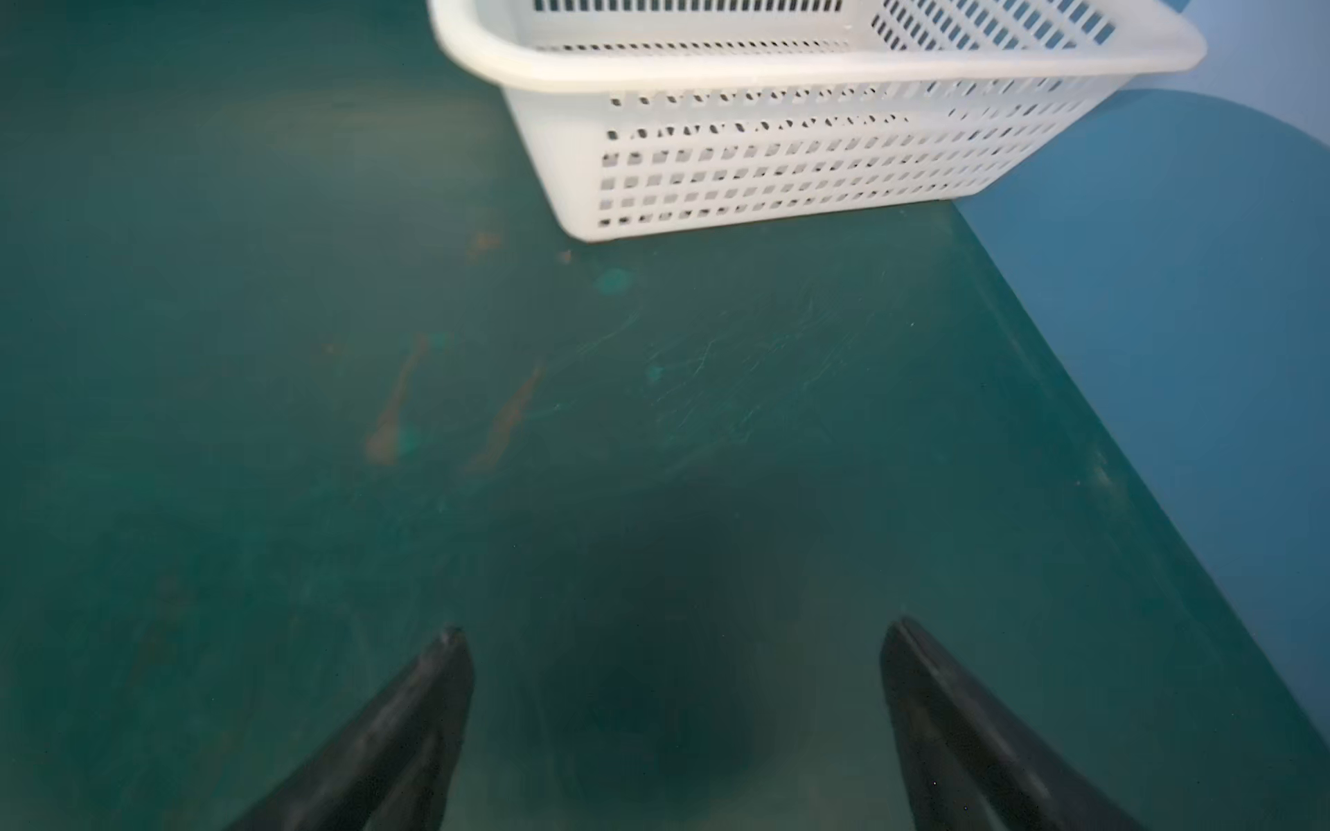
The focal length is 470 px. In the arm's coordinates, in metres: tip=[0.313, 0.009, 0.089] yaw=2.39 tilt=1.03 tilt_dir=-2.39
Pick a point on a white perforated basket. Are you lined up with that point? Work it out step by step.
White perforated basket: pixel (791, 164)
Going straight down, the gripper lands at: (635, 668)
Error right in the image ≈ 0.065 m
Error up in the image ≈ 0.193 m
Image right, in the arm's axes = (cos(yaw), sin(yaw)) = (cos(2.39), sin(2.39)) = (-0.731, 0.683)
Image up, in the arm's axes = (-sin(yaw), cos(yaw)) = (-0.683, -0.731)
Move = error right × image right + error up × image up = 0.065 × (-0.731, 0.683) + 0.193 × (-0.683, -0.731) = (-0.179, -0.097) m
New position = tip + move = (0.313, 0.009) + (-0.179, -0.097) = (0.134, -0.088) m
Length of the move = √((-0.179)² + (-0.097)²) = 0.204 m
Lined up (within 0.02 m)? 0.204 ≥ 0.02, so no
